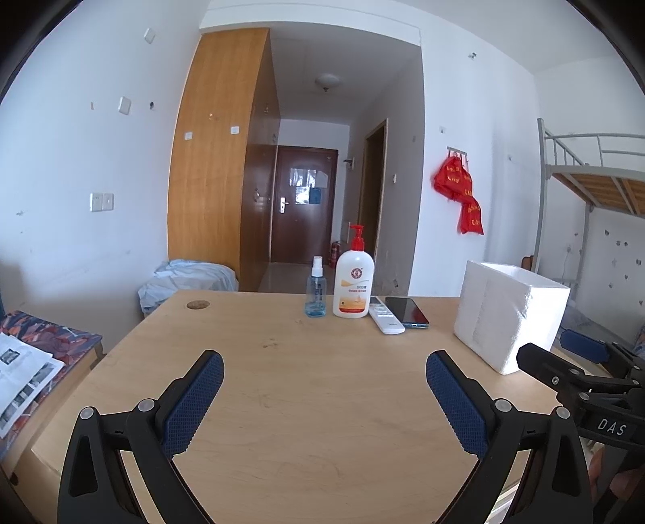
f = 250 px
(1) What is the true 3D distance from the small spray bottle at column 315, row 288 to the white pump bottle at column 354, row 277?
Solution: It's about 8.2 centimetres.
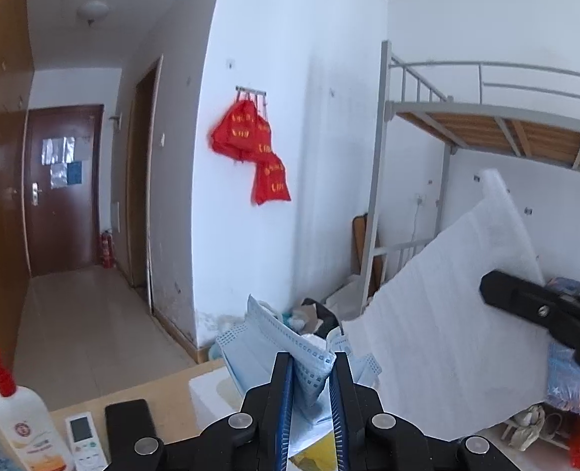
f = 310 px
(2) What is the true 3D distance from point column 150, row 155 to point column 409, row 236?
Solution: It's about 207.2 centimetres.
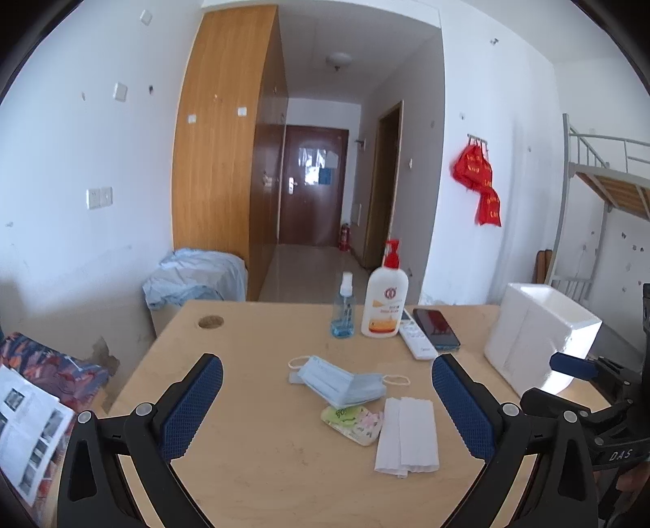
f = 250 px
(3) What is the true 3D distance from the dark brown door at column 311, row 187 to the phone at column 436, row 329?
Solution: It's about 379.2 centimetres.
